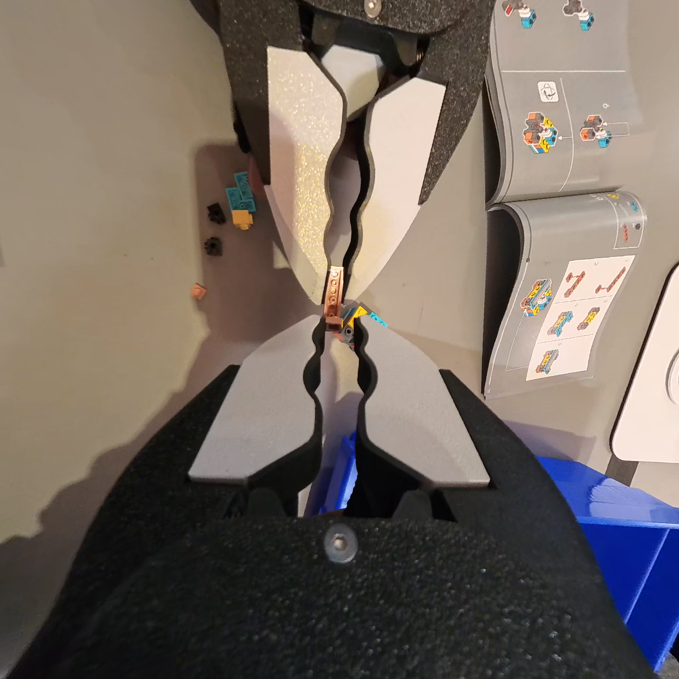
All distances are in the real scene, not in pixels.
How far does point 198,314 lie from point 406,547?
198 mm

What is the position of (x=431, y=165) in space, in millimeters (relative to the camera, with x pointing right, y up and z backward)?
(37, 71, -118)

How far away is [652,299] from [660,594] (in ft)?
0.870

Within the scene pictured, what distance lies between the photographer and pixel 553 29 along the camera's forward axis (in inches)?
8.50

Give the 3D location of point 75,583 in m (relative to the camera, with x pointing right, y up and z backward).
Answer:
(-0.043, -0.039, -0.048)

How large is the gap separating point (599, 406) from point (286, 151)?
0.387 metres

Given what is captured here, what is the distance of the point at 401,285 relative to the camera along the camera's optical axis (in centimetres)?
23.7

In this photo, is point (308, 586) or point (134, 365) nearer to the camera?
point (308, 586)

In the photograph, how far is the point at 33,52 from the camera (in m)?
0.160

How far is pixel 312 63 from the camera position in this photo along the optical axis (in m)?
0.099

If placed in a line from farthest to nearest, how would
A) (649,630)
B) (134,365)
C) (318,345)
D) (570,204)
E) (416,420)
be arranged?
1. (649,630)
2. (570,204)
3. (134,365)
4. (318,345)
5. (416,420)

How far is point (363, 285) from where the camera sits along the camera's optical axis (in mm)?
142

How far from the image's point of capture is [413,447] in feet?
0.234

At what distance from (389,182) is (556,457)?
13.51 inches

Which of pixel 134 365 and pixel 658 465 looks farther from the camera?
pixel 658 465

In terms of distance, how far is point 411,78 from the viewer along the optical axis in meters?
0.109

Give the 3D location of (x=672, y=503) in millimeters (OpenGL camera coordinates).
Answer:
(427, -209, -378)

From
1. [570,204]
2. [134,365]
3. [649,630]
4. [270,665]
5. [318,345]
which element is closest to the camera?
[270,665]

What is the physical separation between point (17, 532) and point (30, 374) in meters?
0.116

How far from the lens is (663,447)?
0.344m

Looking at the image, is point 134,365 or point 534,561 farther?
point 134,365

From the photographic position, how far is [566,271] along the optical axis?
0.757ft

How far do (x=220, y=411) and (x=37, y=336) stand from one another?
194 millimetres
